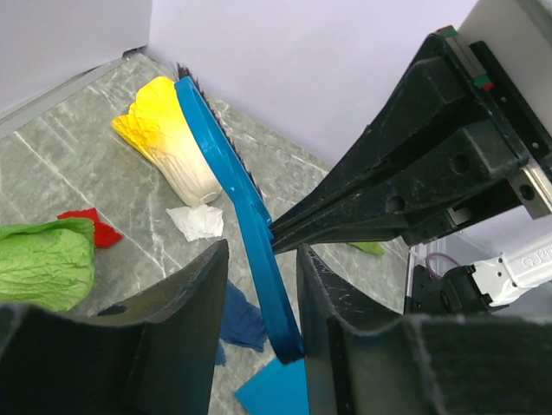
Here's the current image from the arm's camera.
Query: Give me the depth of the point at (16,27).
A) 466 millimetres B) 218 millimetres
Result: A) 466 millimetres
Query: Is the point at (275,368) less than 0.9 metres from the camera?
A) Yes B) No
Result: A) Yes
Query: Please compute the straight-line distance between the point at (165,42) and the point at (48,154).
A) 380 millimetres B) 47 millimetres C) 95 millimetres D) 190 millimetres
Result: A) 380 millimetres
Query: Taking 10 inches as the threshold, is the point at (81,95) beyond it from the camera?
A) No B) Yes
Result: B) Yes
